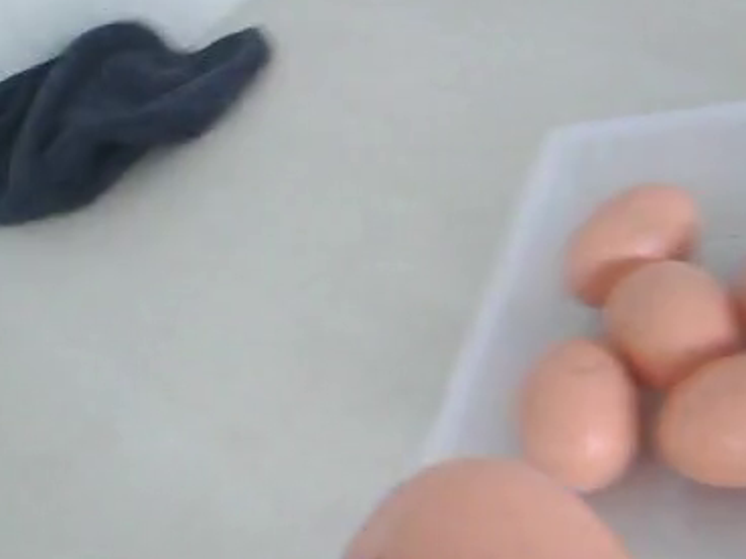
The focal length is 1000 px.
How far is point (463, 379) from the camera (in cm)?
40.9
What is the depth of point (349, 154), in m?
0.547
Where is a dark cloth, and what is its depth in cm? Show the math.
Location: (59, 130)
Endpoints: (71, 45), (135, 163)
Apparent span = √((135 - 71)² + (163 - 45)²) = 134 px
Real span ≈ 7.7 cm
Depth = focal length · real span / apparent span = 1000 · 7.7 / 134 = 57.5 cm
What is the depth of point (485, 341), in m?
0.420
